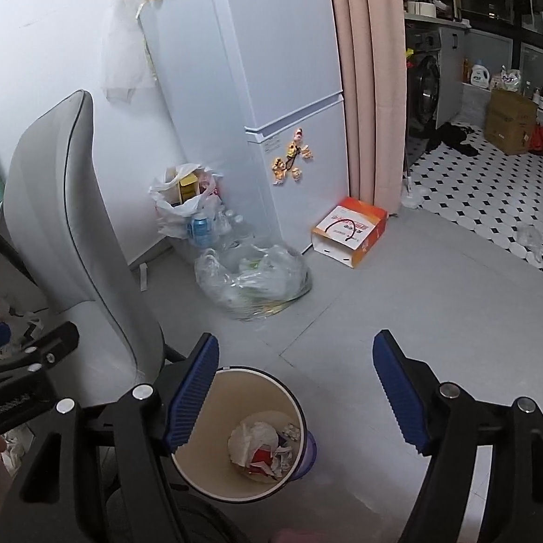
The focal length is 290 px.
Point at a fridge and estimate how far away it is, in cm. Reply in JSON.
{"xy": [241, 40], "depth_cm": 54.9}
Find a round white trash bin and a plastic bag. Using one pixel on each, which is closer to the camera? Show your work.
Round white trash bin: at (241, 393), depth ≈ 53.1 cm
Plastic bag: at (254, 278), depth ≈ 90.5 cm
Comparison: 53.1 < 90.5
Answer: round white trash bin
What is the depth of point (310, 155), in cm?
93.5
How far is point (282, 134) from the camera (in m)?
0.812
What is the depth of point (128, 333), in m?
0.420
